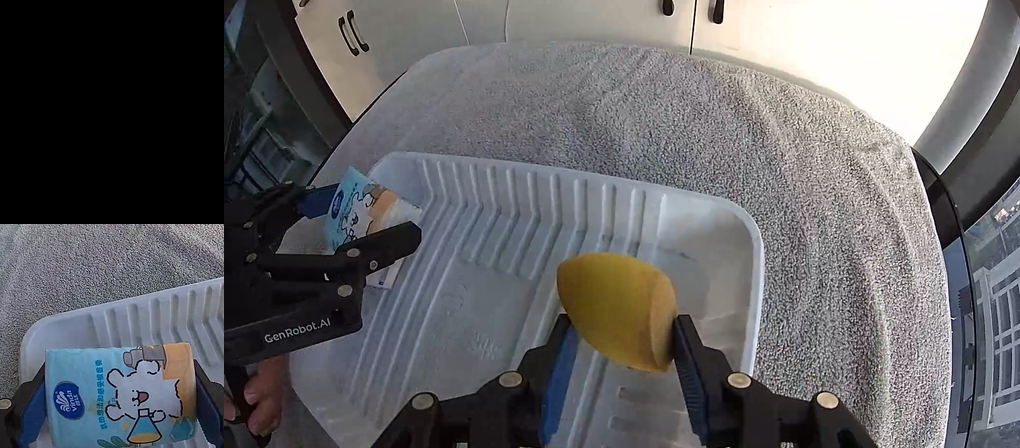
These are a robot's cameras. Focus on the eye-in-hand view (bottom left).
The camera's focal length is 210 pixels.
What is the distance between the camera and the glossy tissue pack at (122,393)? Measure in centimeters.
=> 9.1 cm
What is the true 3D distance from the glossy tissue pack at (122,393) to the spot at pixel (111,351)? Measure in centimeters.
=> 2.0 cm
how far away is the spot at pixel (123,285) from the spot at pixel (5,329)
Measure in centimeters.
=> 11.3 cm
